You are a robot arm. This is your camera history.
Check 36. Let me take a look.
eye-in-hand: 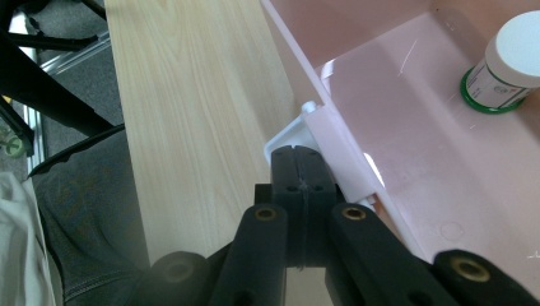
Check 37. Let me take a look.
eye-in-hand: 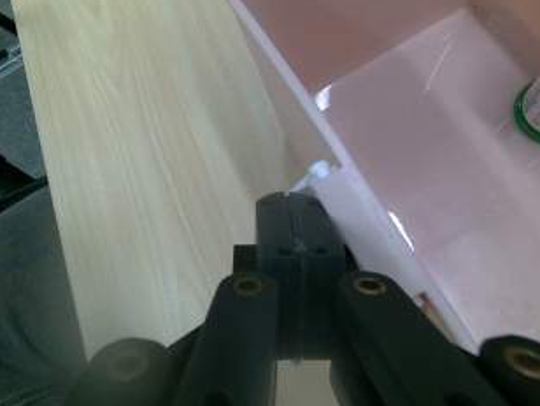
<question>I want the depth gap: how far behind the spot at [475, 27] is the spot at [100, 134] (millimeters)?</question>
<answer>The spot at [100, 134] is farther by 37 millimetres.</answer>
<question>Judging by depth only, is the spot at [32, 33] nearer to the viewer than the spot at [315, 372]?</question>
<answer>nope</answer>
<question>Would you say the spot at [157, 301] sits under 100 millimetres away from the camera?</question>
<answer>nope</answer>
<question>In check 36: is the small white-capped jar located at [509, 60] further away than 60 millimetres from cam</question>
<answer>yep</answer>
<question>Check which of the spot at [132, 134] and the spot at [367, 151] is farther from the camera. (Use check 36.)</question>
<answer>It's the spot at [132, 134].</answer>
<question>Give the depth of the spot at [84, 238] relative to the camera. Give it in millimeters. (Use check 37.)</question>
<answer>Maybe 241 millimetres.</answer>
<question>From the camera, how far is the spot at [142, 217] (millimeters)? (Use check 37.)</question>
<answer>Around 236 millimetres.</answer>
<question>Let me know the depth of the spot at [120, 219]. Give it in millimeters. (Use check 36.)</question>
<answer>Estimated at 331 millimetres.</answer>
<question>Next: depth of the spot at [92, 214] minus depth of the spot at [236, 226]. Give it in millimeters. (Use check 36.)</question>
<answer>Around 115 millimetres deeper.</answer>
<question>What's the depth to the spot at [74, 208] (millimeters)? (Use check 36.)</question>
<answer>Maybe 332 millimetres.</answer>
